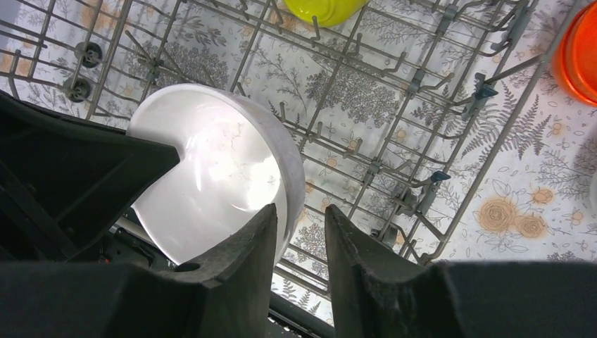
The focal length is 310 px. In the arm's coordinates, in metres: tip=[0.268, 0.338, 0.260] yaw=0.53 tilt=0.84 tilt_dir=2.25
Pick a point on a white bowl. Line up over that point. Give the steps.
White bowl: pixel (237, 174)
Where the gripper would land: (305, 204)
Gap right in the picture ≈ -0.051 m
Gap up in the picture ≈ 0.015 m
Picture right, in the arm's axes = (cos(yaw), sin(yaw)) = (cos(0.53), sin(0.53)) = (0.863, 0.506)
Picture up, in the arm's axes = (-sin(yaw), cos(yaw)) = (-0.506, 0.863)
Move = gap right * picture right + gap up * picture up = -0.051 * (0.863, 0.506) + 0.015 * (-0.506, 0.863) = (-0.052, -0.013) m
New position = tip + move = (0.268, 0.338) + (-0.052, -0.013) = (0.216, 0.325) m
Length of the move = sqrt((-0.052)^2 + (-0.013)^2) = 0.054 m
Lined up before moving (within 0.02 m)? 0.054 >= 0.02, so no
